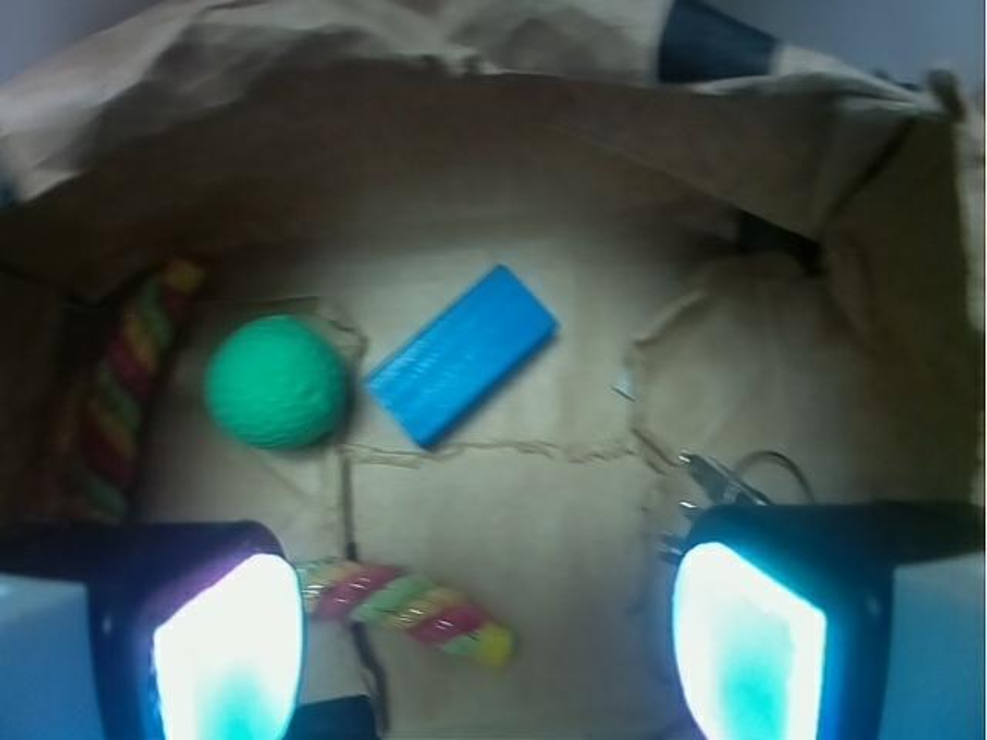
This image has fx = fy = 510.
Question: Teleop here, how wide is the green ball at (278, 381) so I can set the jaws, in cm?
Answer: 4.3 cm

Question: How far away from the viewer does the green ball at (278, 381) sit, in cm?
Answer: 14.3 cm

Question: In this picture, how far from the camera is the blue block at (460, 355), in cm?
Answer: 16.9 cm

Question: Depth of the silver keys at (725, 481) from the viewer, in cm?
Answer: 17.4 cm

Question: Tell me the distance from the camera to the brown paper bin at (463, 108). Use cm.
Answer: 13.9 cm

